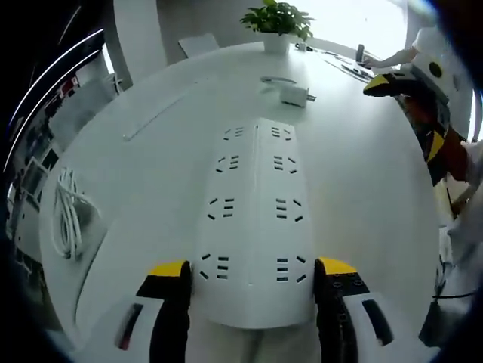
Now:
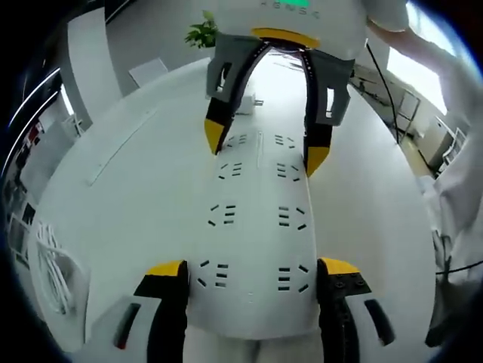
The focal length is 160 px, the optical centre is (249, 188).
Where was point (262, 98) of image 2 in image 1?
[311, 95]
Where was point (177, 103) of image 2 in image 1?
[225, 81]
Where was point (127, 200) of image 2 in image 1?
[162, 164]
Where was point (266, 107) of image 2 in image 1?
[314, 104]
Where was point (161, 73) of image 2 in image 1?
[211, 49]
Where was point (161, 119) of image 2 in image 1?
[208, 94]
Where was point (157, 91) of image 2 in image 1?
[204, 65]
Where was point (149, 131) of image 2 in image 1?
[193, 102]
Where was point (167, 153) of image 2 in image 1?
[211, 127]
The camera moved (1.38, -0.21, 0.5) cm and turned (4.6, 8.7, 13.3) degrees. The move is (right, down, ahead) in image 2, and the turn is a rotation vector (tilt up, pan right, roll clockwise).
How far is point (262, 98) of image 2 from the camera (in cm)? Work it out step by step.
Same point in image 1: (311, 95)
Lens distortion: too large to triangulate
Depth ≈ 31.1 cm
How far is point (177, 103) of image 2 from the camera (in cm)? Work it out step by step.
Same point in image 1: (225, 81)
Lens distortion: too large to triangulate
Depth ≈ 34.1 cm
